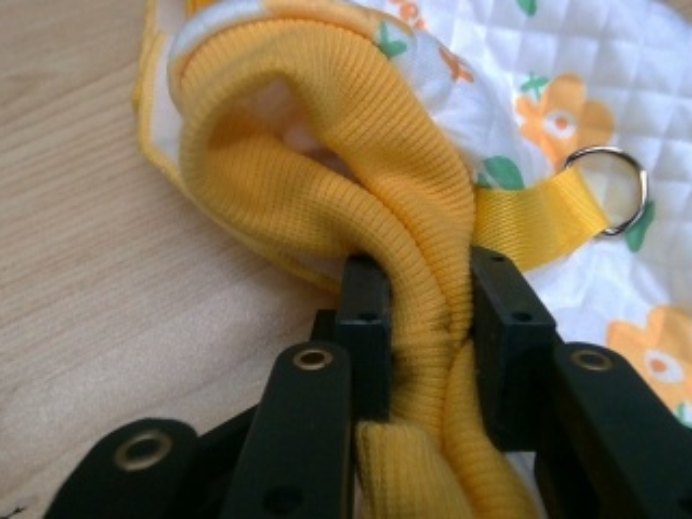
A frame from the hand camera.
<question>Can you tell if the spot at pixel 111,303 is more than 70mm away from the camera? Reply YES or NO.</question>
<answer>YES.</answer>
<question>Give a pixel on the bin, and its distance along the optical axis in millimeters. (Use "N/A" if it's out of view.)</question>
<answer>N/A</answer>
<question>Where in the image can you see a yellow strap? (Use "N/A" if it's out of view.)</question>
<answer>533,217</answer>
